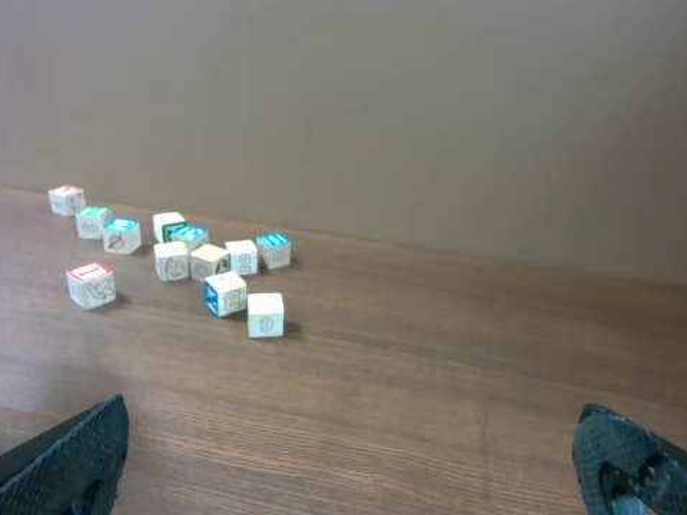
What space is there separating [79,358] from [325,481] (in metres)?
0.22

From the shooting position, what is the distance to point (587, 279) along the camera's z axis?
590mm

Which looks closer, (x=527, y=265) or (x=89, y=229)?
(x=89, y=229)

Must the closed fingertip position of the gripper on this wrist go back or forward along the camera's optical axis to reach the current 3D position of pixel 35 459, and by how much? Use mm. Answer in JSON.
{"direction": "back", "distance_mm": 26}

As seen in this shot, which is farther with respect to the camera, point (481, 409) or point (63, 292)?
point (63, 292)

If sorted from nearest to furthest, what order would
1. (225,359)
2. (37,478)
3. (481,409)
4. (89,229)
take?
(37,478) → (481,409) → (225,359) → (89,229)

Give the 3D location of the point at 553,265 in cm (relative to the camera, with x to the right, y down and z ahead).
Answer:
(28.2, 1.1, 61.7)

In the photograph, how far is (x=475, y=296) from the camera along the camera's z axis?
0.52 meters

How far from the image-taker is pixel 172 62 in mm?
578

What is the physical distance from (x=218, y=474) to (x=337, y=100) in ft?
1.43

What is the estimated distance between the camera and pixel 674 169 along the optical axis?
0.55 meters

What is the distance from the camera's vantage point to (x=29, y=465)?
67mm

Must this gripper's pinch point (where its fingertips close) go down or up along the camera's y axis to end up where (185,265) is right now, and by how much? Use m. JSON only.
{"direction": "up", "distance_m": 0.026}

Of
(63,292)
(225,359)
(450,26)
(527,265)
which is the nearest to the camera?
(225,359)

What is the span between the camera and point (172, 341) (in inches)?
15.80

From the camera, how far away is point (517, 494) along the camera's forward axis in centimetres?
29.4

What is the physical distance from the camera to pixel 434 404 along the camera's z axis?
14.28 inches

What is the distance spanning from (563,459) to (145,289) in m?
0.40

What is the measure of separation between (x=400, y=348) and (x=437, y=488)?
144mm

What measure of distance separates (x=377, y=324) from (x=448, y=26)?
0.34m

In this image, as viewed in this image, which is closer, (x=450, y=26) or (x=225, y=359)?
(x=225, y=359)

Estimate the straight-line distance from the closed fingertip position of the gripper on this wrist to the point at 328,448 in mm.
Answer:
240

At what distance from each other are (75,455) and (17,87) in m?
0.72

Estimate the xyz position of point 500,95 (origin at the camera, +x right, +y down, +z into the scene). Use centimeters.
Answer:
(18.5, -19.1, 54.0)

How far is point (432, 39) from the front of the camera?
52.5 cm

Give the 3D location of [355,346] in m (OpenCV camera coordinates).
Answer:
(0.011, 0.081, 0.419)

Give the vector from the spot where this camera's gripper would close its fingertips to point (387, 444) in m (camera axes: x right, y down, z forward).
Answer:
(0.029, 0.095, 0.227)
